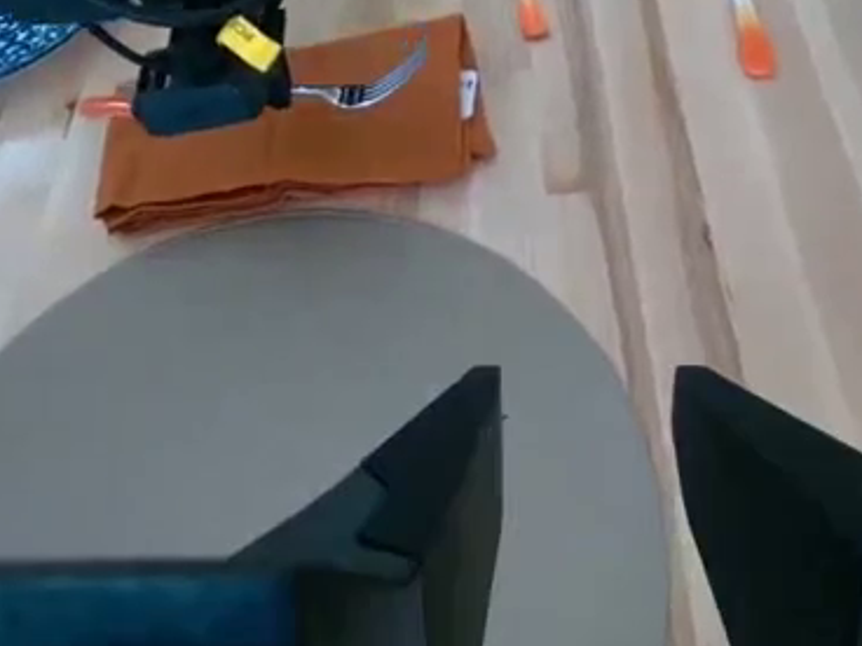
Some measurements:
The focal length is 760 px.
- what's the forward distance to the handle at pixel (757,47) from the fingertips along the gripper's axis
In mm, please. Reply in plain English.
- The gripper's remaining advance to be level with the handle at pixel (757,47) is 406 mm.
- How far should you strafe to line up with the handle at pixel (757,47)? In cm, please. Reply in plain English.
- For the fingers to line up with the handle at pixel (757,47), the hand should shift 14 cm right.
